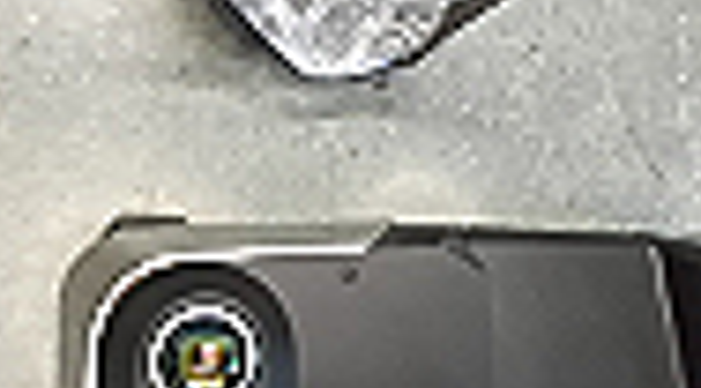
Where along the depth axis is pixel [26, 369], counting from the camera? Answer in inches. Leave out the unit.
23.6
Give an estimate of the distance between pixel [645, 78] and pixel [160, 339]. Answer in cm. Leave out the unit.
70.5
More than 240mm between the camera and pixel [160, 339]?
yes
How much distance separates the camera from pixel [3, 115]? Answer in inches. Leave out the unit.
23.9
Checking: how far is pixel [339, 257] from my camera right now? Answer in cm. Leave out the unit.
39.3
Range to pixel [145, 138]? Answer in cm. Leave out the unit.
63.5
